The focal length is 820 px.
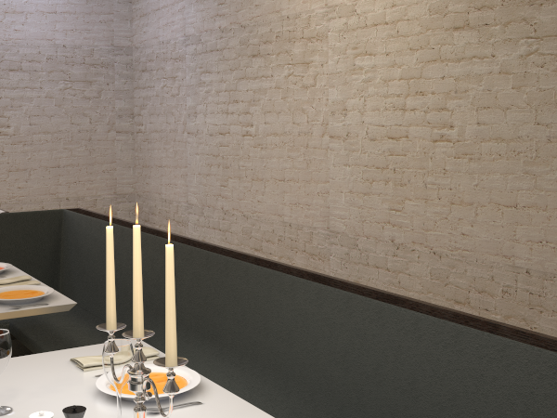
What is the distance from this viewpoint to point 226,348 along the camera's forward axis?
11.5 feet

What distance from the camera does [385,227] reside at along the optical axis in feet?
19.9

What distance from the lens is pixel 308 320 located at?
9.82ft

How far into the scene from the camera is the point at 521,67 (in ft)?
16.1

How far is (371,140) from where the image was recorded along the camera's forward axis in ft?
20.0

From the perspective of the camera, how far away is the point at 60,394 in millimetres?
2511

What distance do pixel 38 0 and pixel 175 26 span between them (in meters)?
1.71

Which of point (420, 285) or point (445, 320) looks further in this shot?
point (420, 285)

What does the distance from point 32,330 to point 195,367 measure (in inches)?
48.5

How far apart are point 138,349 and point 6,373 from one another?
112 centimetres

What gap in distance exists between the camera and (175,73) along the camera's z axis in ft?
28.9

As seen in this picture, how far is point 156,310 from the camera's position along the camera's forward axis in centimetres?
409

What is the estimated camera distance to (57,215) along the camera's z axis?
532cm

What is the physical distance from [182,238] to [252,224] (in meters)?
3.45

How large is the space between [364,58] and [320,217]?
1.38 m

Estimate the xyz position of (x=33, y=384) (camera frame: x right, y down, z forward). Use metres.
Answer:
(-0.77, 0.55, 2.60)

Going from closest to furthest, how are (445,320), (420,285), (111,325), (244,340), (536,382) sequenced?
(111,325), (536,382), (445,320), (244,340), (420,285)

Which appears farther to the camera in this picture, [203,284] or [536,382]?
[203,284]

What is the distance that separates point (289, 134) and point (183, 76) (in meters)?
2.12

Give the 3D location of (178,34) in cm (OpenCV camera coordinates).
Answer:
(-107, -187, 870)

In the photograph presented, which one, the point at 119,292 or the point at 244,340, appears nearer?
the point at 244,340

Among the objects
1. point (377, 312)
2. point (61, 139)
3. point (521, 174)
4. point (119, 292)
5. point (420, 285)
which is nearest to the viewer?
point (377, 312)

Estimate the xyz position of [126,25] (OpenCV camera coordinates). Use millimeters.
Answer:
(-1828, -2205, 9703)
